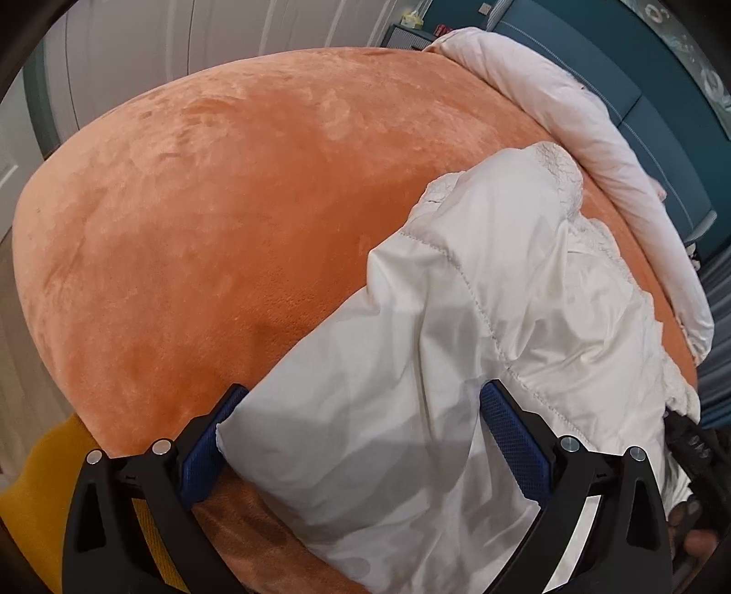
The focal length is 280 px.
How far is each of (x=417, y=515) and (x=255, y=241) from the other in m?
0.158

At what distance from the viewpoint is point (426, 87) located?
368 mm

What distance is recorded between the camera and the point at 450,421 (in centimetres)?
10.8

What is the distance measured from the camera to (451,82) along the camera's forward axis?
45.8cm

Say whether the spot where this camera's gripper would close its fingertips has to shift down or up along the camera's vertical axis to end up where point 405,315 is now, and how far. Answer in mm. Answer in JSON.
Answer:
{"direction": "up", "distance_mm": 31}

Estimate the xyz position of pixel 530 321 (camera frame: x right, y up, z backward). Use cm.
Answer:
(9.0, -0.9, -13.7)

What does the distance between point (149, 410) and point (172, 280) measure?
0.207 feet

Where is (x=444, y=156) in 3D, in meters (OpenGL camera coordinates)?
(0.081, 0.154, -0.257)

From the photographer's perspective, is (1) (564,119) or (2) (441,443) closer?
(2) (441,443)

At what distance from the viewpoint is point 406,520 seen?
9.6cm

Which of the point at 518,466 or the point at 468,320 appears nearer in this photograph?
the point at 518,466

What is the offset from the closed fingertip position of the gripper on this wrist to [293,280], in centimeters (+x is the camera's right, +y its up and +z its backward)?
(-3.7, 4.7, -1.1)

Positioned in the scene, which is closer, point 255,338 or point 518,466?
point 518,466

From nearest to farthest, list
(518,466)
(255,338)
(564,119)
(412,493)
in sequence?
(518,466) < (412,493) < (255,338) < (564,119)

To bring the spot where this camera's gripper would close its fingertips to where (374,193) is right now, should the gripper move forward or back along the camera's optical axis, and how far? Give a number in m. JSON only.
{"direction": "forward", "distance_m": 0.061}

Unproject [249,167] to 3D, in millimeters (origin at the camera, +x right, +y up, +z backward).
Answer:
(-79, 93, -163)

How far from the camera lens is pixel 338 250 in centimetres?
15.9

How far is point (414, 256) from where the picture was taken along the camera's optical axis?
0.396ft

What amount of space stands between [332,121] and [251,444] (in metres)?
0.257

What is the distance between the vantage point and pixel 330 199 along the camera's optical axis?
0.572 feet

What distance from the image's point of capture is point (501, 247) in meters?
0.129

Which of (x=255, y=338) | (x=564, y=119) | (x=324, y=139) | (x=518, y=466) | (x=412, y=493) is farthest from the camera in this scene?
(x=564, y=119)

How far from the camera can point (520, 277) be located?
0.133 meters

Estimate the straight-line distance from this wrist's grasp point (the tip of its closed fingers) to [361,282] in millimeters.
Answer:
54

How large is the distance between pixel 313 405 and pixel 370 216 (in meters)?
0.129

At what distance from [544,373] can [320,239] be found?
15.2cm

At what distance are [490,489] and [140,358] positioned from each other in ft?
0.564
